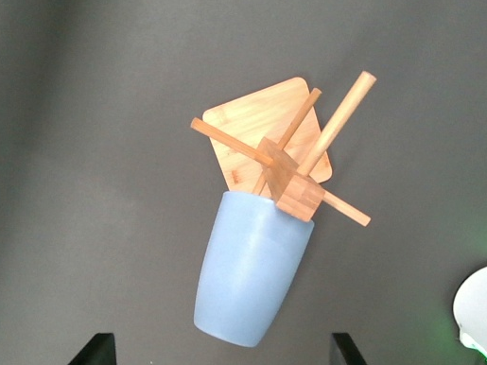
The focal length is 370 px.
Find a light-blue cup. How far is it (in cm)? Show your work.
Pixel: (257, 244)
Opposite edges: (225, 339), (272, 199)
Apparent size = √((272 - 225)² + (339 - 199)²) = 148 px
True size ≈ 10.6 cm
Distance from the camera = focal length × true size / apparent size = 370 × 10.6 / 148 = 26.5 cm
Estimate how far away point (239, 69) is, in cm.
53.4
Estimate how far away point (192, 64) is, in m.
0.532
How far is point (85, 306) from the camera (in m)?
0.648
